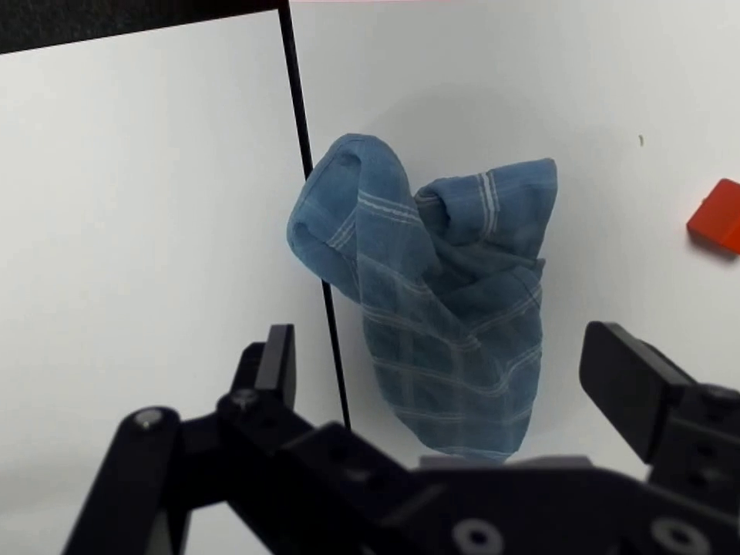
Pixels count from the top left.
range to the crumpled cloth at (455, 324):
45 centimetres
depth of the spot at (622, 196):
50 centimetres
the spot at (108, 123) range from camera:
46 centimetres
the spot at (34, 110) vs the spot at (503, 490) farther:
the spot at (34, 110)
